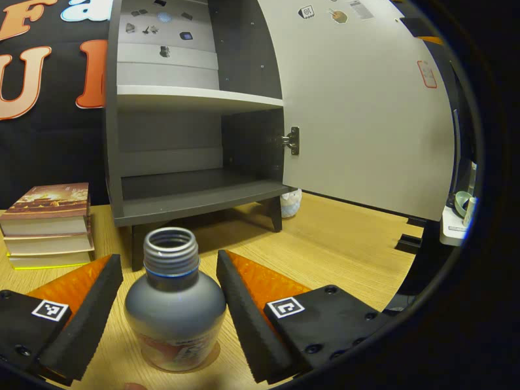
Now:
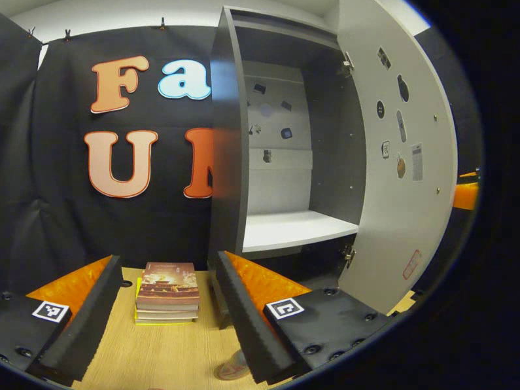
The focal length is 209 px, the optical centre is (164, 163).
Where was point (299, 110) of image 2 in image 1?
[201, 21]
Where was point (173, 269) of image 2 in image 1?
[62, 188]
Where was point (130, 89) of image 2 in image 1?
[33, 18]
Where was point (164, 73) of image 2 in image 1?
[70, 4]
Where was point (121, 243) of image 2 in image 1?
[11, 175]
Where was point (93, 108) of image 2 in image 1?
out of view
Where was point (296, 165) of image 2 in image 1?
[199, 63]
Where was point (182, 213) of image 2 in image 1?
[73, 129]
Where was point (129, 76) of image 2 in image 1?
[35, 10]
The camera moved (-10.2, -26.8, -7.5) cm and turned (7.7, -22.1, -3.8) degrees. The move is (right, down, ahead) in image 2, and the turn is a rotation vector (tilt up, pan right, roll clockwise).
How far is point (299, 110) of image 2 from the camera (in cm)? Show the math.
Match in image 1: (201, 21)
Lens distortion: too large to triangulate
Estimated depth: about 63.0 cm
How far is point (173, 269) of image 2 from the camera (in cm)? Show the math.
Match in image 1: (62, 188)
Lens distortion: too large to triangulate
Estimated depth: about 62.3 cm
